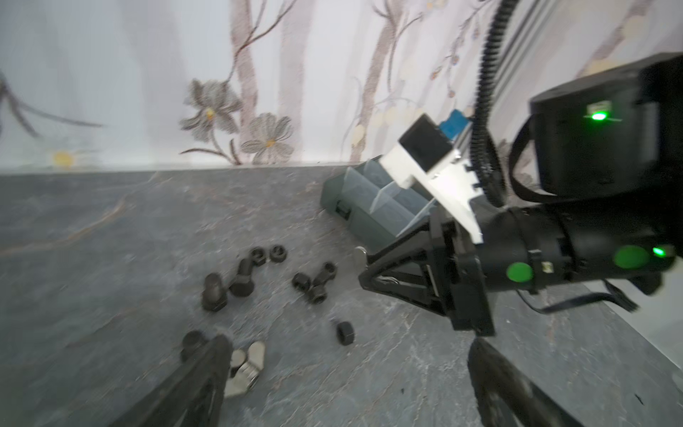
How far is the nut located at (x=278, y=252) laterally from where the fingertips are (inches)? Answer in JSON. Count right as positive.
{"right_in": -3.6}

Would the gripper still be short of the nut located at (x=278, y=252) after advancing 20 inches in the direction it points? Answer in JSON.
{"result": false}

